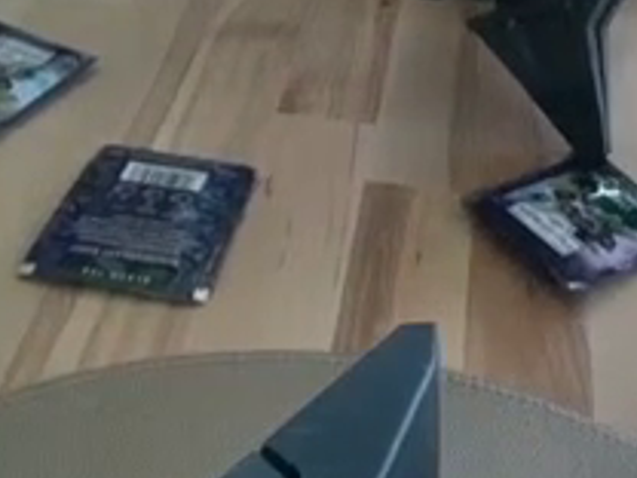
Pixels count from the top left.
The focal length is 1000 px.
<question>Which is closer to where the photo was taken from, the spot at pixel x=313, y=41 or the spot at pixel x=124, y=274?</question>
<answer>the spot at pixel x=124, y=274</answer>
<question>Between the spot at pixel x=534, y=191 and the spot at pixel x=32, y=255, what's the distance in cm?</question>
<answer>about 19.0 centimetres</answer>
<question>Between the spot at pixel x=283, y=16 and the spot at pixel x=32, y=255, which is at greater depth?</question>
<answer>the spot at pixel x=283, y=16</answer>
<question>Quick sanity check: the spot at pixel x=534, y=191 more than 75 centimetres out from the camera?</question>
<answer>no</answer>
